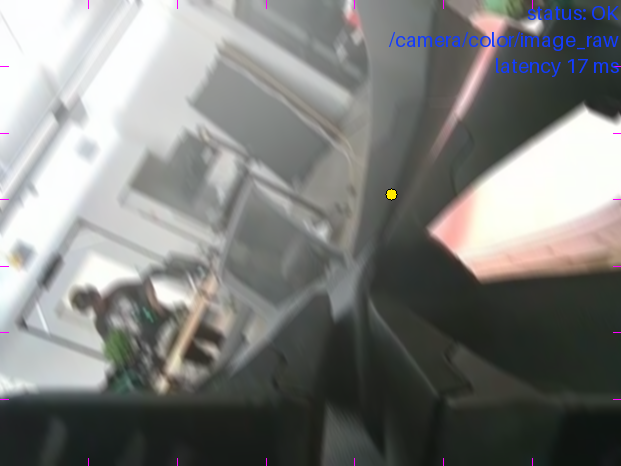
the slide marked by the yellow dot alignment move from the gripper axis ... 0.4 in to the right, then 1.2 in up
